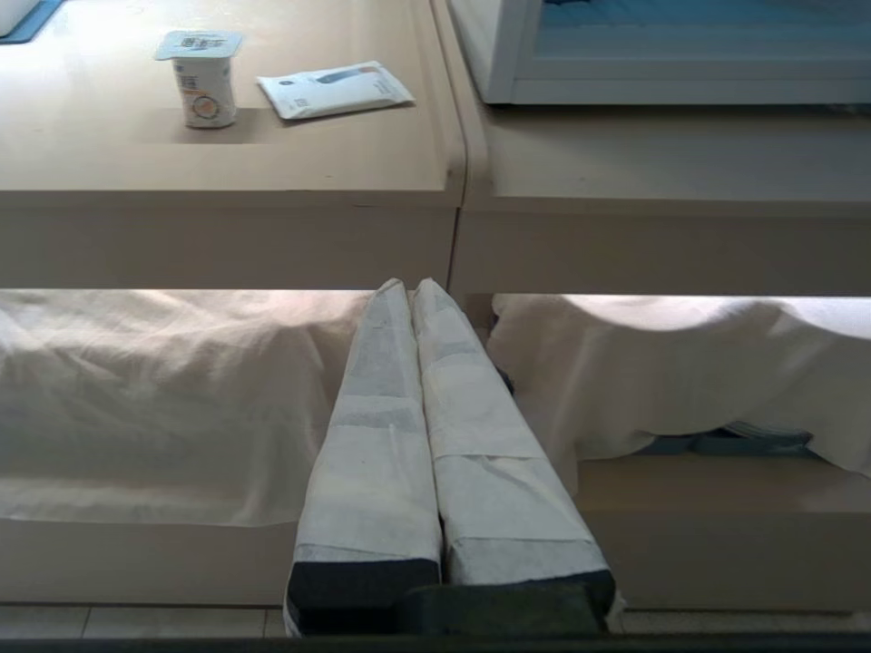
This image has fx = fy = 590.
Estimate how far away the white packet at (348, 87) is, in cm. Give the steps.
True size ≈ 12.0 cm
Endpoints: (271, 99), (398, 81)
Apparent size = √((398 − 271)² + (99 − 81)²) = 128 px
Distance = focal length × true size / apparent size = 590 × 12.0 / 128 = 55.3 cm
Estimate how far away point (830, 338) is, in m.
0.685
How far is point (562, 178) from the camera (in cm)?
44.6
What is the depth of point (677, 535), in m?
0.843
